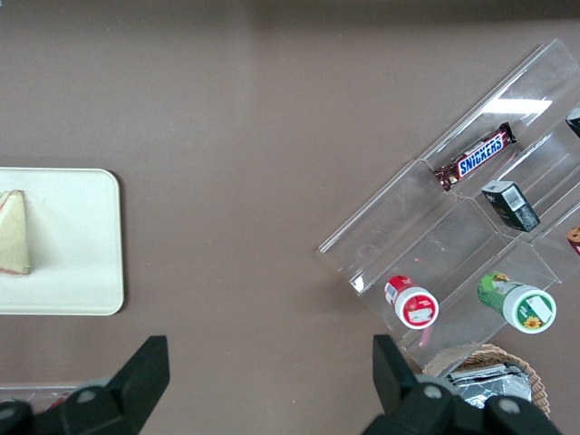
Q1. Quick one: depth of the tray near column 72, row 246? Round it.
A1. 62cm.

Q2. Quick one: depth of pixel column 121, row 270? Round it.
A2. 62cm.

Q3. Quick one: depth of pixel column 266, row 359? Round it.
A3. 65cm.

Q4. Quick one: depth of pixel column 277, row 63? Round it.
A4. 59cm.

Q5. Quick one: depth of pixel column 256, row 230? Round it.
A5. 62cm.

Q6. Quick one: depth of pixel column 381, row 33? Round it.
A6. 58cm.

Q7. the camera and pixel column 397, row 41 more than 30cm apart? True or false?
A7. True.

